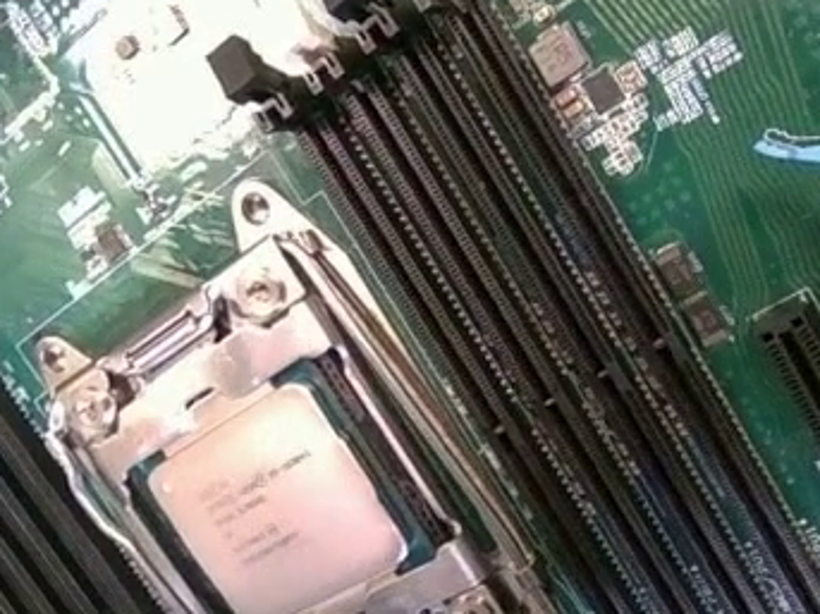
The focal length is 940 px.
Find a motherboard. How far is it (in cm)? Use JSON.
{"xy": [766, 275], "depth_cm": 14.6}
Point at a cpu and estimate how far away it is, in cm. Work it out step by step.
Location: (271, 507)
Endpoints: (215, 420), (334, 596)
Span in the image = √((334 − 215)² + (596 − 420)²) = 212 px
Real span ≈ 4.0 cm
Depth = focal length × real span / span in the image = 940 × 4.0 / 212 = 17.7 cm
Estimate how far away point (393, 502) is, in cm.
17.1
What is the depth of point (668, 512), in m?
0.158
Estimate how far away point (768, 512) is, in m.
0.153
